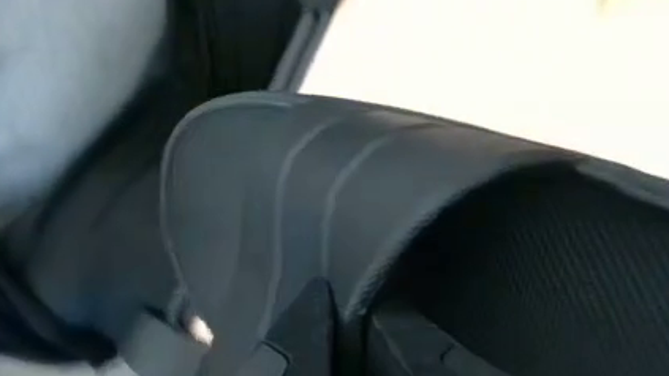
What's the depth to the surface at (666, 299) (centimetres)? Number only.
11.3
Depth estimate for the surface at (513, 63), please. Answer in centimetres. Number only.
20.4
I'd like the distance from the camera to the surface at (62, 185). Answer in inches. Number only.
19.6
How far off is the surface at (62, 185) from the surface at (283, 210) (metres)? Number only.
0.446
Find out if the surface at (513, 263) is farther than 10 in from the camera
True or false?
false
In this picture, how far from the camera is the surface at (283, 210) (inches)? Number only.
5.2
